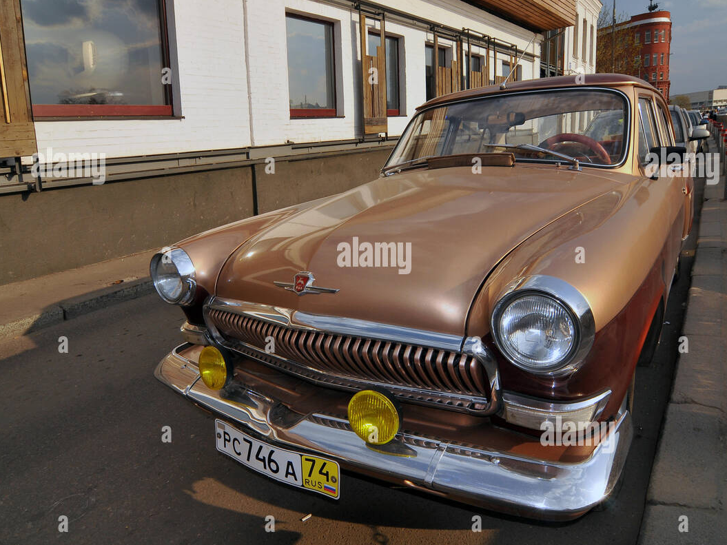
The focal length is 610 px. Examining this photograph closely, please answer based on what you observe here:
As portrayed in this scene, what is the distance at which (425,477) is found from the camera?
1846 mm

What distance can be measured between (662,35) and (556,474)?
81.5 metres

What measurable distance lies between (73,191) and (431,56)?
1009cm

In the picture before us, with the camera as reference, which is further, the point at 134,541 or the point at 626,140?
the point at 626,140

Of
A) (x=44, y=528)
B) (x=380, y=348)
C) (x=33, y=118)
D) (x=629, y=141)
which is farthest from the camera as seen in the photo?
(x=33, y=118)

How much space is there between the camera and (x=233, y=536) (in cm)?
239

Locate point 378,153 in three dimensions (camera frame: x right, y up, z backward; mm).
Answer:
(313, 2442, -12650)

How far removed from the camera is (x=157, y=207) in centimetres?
785

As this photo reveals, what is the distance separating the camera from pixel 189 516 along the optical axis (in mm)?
2529

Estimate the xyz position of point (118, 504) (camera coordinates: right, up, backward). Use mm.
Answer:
(-1052, -999, -2632)

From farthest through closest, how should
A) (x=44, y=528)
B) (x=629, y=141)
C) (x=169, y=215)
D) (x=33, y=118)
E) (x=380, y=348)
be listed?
1. (x=169, y=215)
2. (x=33, y=118)
3. (x=629, y=141)
4. (x=44, y=528)
5. (x=380, y=348)

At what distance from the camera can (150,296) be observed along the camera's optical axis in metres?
6.20

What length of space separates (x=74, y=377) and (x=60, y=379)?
0.30 ft

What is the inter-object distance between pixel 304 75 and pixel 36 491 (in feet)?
29.5

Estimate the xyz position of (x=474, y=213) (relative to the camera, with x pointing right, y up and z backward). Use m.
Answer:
(0.45, 0.24, -2.51)

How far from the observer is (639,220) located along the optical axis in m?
2.54

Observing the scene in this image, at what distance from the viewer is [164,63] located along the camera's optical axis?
26.6 feet

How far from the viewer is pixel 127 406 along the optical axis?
3.59m

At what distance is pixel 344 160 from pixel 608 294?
987 centimetres

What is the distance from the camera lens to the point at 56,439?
10.7 feet

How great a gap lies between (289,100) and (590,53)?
84.5 feet

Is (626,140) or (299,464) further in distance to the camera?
(626,140)

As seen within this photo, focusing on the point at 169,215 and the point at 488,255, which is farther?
the point at 169,215
